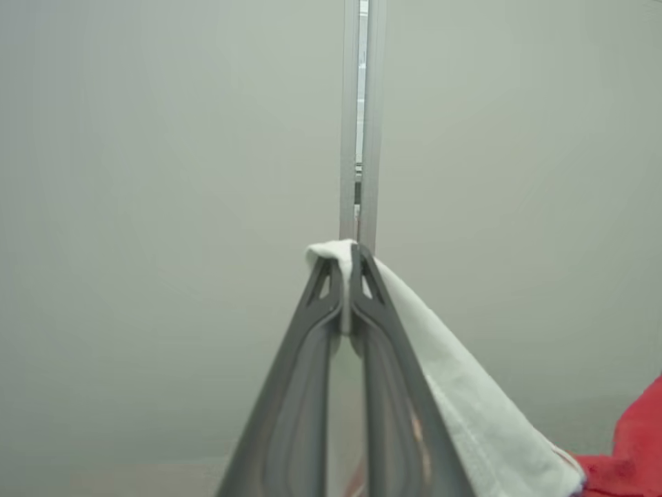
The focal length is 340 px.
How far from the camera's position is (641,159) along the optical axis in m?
0.831

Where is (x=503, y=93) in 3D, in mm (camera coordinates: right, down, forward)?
(392, -351, 733)

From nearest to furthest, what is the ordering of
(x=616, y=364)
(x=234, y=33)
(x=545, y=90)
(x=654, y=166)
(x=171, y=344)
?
1. (x=234, y=33)
2. (x=171, y=344)
3. (x=545, y=90)
4. (x=654, y=166)
5. (x=616, y=364)

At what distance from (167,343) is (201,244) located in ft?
0.719

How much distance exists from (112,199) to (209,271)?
22.5cm

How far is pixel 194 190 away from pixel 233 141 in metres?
0.121

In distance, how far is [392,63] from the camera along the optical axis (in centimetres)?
67.8

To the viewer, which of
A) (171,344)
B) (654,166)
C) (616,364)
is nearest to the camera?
(171,344)

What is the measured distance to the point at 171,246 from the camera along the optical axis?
0.660 metres

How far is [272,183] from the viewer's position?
2.214 ft

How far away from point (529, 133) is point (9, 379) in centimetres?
123.2

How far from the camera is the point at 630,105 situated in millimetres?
798

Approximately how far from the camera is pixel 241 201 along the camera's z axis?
669 millimetres

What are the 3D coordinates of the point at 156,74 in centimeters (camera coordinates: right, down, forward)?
(-32.1, -32.2, 60.1)

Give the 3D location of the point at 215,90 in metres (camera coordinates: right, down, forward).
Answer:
(-0.219, -0.302, 0.624)

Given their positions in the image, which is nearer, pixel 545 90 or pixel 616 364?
pixel 545 90

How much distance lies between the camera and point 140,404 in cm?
70.2

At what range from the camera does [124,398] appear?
2.278 feet

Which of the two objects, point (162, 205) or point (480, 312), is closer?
point (162, 205)

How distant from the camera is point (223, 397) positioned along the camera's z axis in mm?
732

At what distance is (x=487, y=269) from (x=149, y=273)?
2.465 ft

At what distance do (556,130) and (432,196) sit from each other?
0.353 meters

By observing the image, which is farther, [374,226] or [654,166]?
[654,166]
